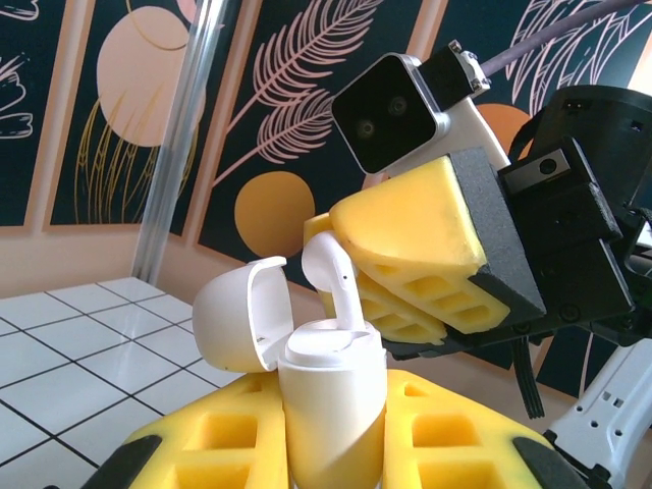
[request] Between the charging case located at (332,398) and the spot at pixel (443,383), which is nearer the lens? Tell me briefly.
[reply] It's the charging case located at (332,398).
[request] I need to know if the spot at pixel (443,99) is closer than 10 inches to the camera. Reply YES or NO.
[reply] YES.
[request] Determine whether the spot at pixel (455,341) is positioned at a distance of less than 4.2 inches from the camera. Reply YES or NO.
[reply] NO.
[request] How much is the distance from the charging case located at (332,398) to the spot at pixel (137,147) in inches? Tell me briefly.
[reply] I'd say 33 inches.
